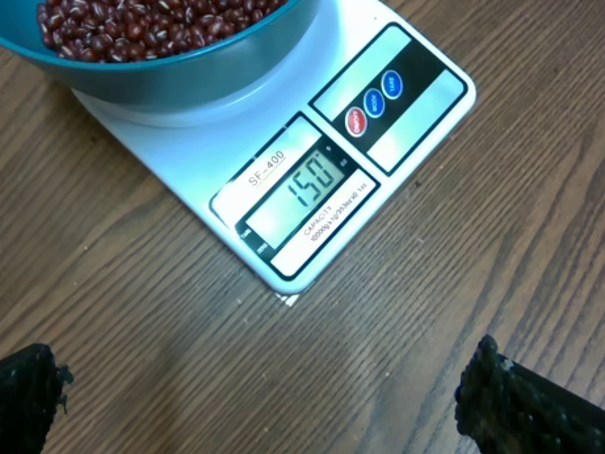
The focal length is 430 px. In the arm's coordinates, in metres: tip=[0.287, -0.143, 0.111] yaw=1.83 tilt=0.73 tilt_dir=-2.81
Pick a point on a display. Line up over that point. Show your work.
Display: pixel (309, 183)
Where the gripper would land: (280, 351)
Offset right in the image ≈ 0.014 m
Offset up in the image ≈ 0.080 m
Image right, in the arm's axes = (cos(yaw), sin(yaw)) = (cos(1.83), sin(1.83)) = (-0.256, 0.967)
Image up, in the arm's axes = (-sin(yaw), cos(yaw)) = (-0.967, -0.256)
Move = offset right · image right + offset up · image up = 0.014 · (-0.256, 0.967) + 0.080 · (-0.967, -0.256) = (-0.081, -0.007) m
New position = tip + move = (0.287, -0.143) + (-0.081, -0.007) = (0.206, -0.150) m
Length of the move = √((-0.081)² + (-0.007)²) = 0.081 m
Lined up before moving (within 0.02 m)? 0.081 ≥ 0.02, so no
